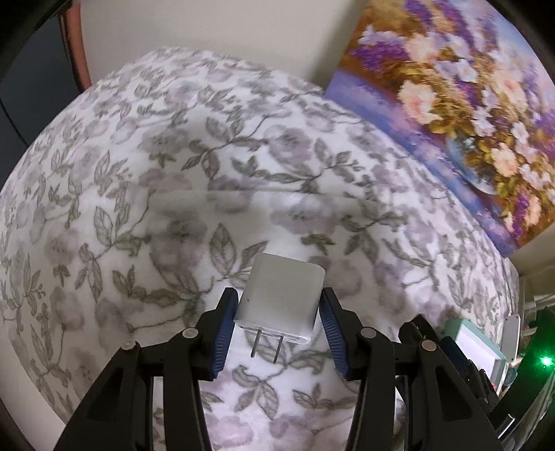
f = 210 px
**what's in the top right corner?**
It's a piece of fabric, maybe a pillow or blanket, with a purple, orange and yellow flower print.

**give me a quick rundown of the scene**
A black two-fingered gripper is at the bottom, with a small white pronged block at its fingertips. Below it is a pale fabric with a grey floral print covering most of the view. A brighter purple and orange floral fabric is at the upper right, and some dark and green-and-white items are at the lower right.

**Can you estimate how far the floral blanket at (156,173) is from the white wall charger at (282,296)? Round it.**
20 centimeters

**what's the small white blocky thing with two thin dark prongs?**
It looks like a white plug-in wall charger.

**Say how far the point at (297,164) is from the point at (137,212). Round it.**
19 centimeters

